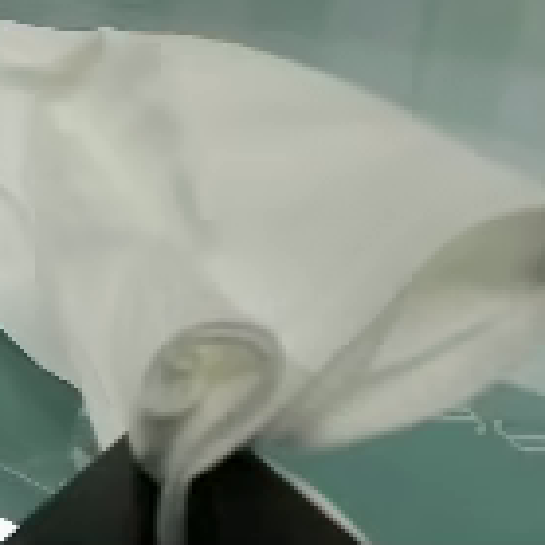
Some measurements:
<question>farther from camera: the spot at (339, 52) or the spot at (80, 515)?
A) the spot at (339, 52) B) the spot at (80, 515)</question>
<answer>A)</answer>
<question>farther from camera: the spot at (64, 401) or the spot at (519, 96)?
A) the spot at (519, 96) B) the spot at (64, 401)</question>
<answer>B)</answer>
<question>Estimate the true distance between the spot at (354, 52) and the spot at (519, 96).
A) 11.2 centimetres B) 7.0 centimetres</question>
<answer>B)</answer>
<question>What's the camera's distance to the spot at (354, 52)?
A) 14.0 centimetres B) 23.3 centimetres C) 38.8 centimetres</question>
<answer>C)</answer>
<question>How far from the camera would you say the spot at (511, 41) is?
A) 73.7 centimetres B) 36.0 centimetres</question>
<answer>B)</answer>
<question>Quick one: depth of the spot at (366, 56)?
A) 11.1 centimetres B) 38.6 centimetres C) 72.0 centimetres D) 20.7 centimetres</question>
<answer>B)</answer>
<question>Measure how far the spot at (366, 56) and the spot at (511, 41) are from each other.
A) 54.6 centimetres B) 12.3 centimetres C) 25.9 centimetres D) 5.8 centimetres</question>
<answer>D)</answer>
